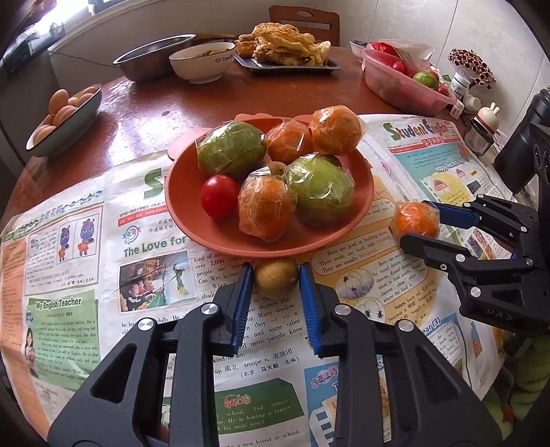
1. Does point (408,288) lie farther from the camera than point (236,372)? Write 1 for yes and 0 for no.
1
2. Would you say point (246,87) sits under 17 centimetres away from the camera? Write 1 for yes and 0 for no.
0
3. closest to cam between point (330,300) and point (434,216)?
point (330,300)
